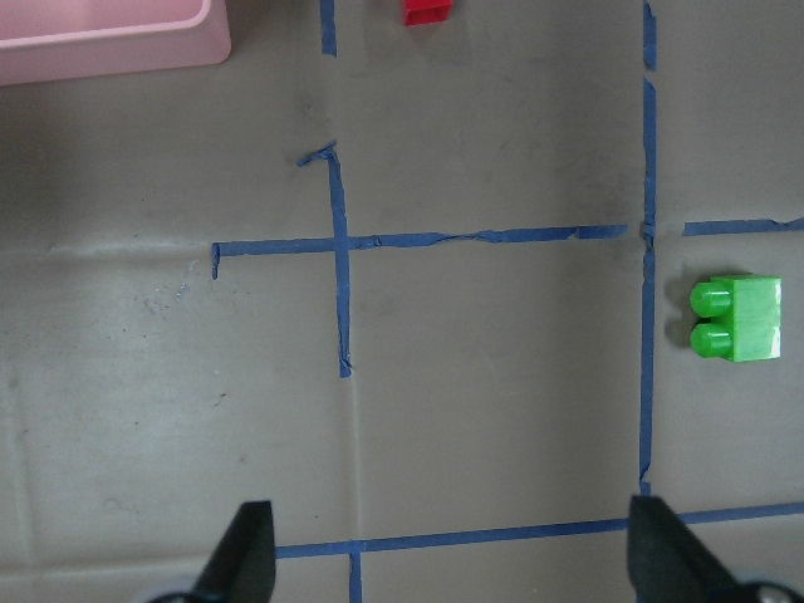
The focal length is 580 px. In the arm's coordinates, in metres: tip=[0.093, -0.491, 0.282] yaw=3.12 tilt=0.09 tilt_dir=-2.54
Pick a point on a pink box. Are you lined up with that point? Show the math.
Pink box: pixel (52, 38)
Where the gripper would land: (392, 356)
Error right in the image ≈ -0.181 m
Error up in the image ≈ 0.192 m
Image right, in the arm's axes = (cos(yaw), sin(yaw)) = (cos(3.12), sin(3.12)) = (-1.000, 0.022)
Image up, in the arm's axes = (-sin(yaw), cos(yaw)) = (-0.022, -1.000)
Move = error right × image right + error up × image up = -0.181 × (-1.000, 0.022) + 0.192 × (-0.022, -1.000) = (0.177, -0.196) m
Target = tip + move = (0.093, -0.491) + (0.177, -0.196) = (0.270, -0.687) m
Distance to move = √(0.177² + (-0.196)²) = 0.264 m
Lined up (within 0.02 m)? 0.264 ≥ 0.02, so no
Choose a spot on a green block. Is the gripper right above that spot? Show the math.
Green block: pixel (741, 307)
Where the gripper would land: (392, 356)
Error right in the image ≈ 0.257 m
Error up in the image ≈ 0.033 m
Image right, in the arm's axes = (cos(yaw), sin(yaw)) = (cos(3.12), sin(3.12)) = (-1.000, 0.022)
Image up, in the arm's axes = (-sin(yaw), cos(yaw)) = (-0.022, -1.000)
Move = error right × image right + error up × image up = 0.257 × (-1.000, 0.022) + 0.033 × (-0.022, -1.000) = (-0.258, -0.027) m
Target = tip + move = (0.093, -0.491) + (-0.258, -0.027) = (-0.165, -0.518) m
Distance to move = √((-0.258)² + (-0.027)²) = 0.259 m
Lined up (within 0.02 m)? 0.259 ≥ 0.02, so no
